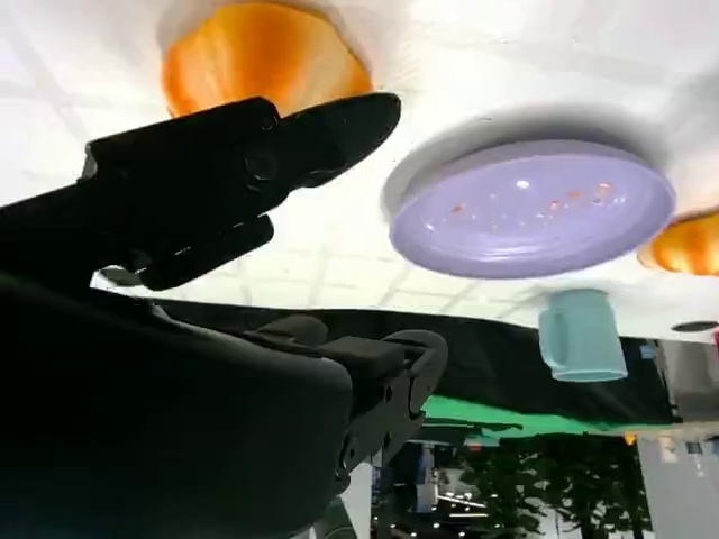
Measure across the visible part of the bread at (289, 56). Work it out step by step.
Physical size ≈ 9.8 cm
Edges: (163, 58), (360, 56)
Apparent size = √((360 − 163)² + (58 − 56)²) = 197 px
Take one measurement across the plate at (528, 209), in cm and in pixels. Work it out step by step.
Physical size ≈ 18.9 cm
Edges: (392, 217), (675, 201)
Apparent size = √((675 − 392)² + (217 − 201)²) = 283 px
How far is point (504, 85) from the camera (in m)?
0.222
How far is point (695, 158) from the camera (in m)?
0.284
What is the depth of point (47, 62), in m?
0.222
